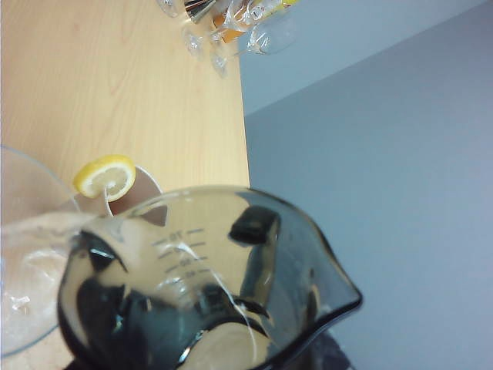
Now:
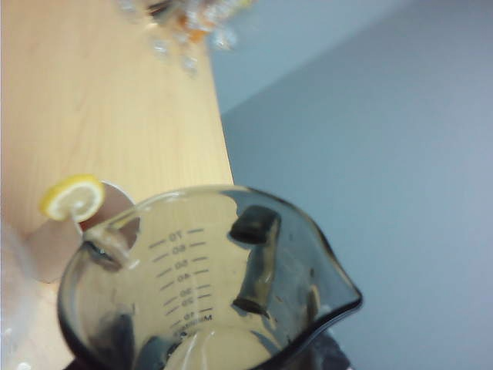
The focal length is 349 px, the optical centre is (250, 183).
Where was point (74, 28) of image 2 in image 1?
[116, 15]
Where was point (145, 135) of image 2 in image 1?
[171, 126]
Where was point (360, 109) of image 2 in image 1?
[380, 125]
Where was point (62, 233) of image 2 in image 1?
[91, 209]
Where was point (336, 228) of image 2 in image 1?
[344, 242]
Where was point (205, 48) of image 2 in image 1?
[235, 48]
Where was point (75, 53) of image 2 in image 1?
[115, 39]
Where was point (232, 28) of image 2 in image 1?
[264, 30]
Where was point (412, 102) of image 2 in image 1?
[434, 124]
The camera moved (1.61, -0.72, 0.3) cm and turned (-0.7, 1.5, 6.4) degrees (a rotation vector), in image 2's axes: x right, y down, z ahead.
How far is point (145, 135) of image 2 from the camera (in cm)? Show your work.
Match in image 1: (171, 126)
Lens distortion: small
With the camera's turn undone = (171, 126) rotated by (0.7, -1.5, -6.4) degrees = (155, 131)
Parallax in x = 155 − 145 = 10 px
Pixels from centre = 155 − 250 = -95 px
Depth = (focal length × move right − pixels from centre × move ahead) ÷ parallax = (349 × 1.61 − (-95) × 0.3) ÷ 10 = (561.89 − (-28.5)) ÷ 10 = 590.39 ÷ 10 = 59.0 cm
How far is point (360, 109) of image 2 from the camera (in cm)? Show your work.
Match in image 1: (380, 125)
Lens distortion: small
With the camera's turn undone = (380, 125) rotated by (0.7, -1.5, -6.4) degrees = (363, 108)
Parallax in x = 363 − 360 = 3 px, too small to triangulate
Depth ≈ 194.0 cm
